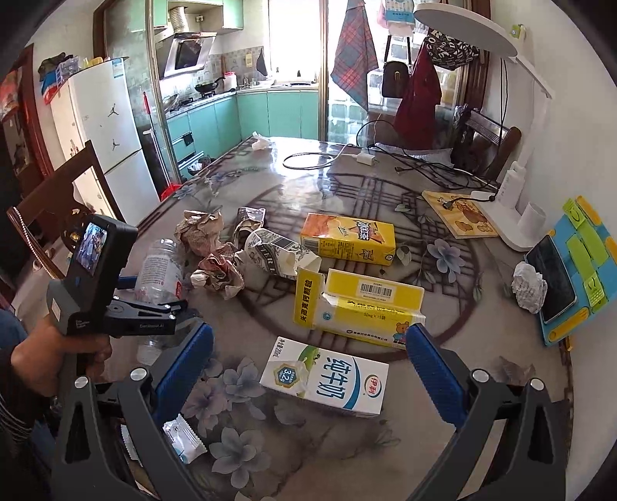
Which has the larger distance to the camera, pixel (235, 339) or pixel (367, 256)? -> pixel (367, 256)
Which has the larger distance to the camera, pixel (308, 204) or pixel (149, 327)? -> pixel (308, 204)
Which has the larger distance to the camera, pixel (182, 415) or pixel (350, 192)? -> pixel (350, 192)
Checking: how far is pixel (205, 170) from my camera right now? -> 57.8 cm
